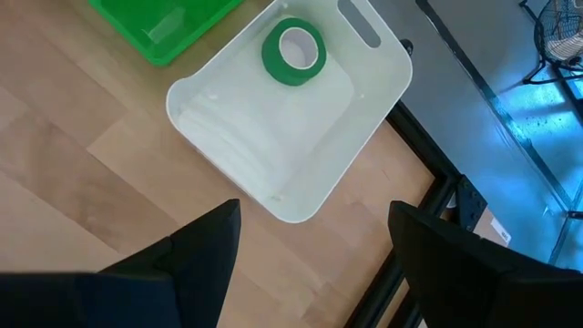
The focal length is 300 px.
The white bin at (228, 156) — depth? Give it in centimetres. Roughly is fine. 28cm
Estimate the camera's range to the green tape at (293, 50). Give it in centimetres. Roughly is fine. 29cm
How far off is the point at (277, 168) from whoever took this picture? Give it in centimetres. Roughly is fine. 30cm
How much distance separates the camera from the point at (136, 149)? Give it in centimetres. Roughly is fine. 26cm
How far do you reckon the green tape at (293, 50) is from the white bin at (228, 156)? Give it in centimetres. Roughly is fine. 12cm
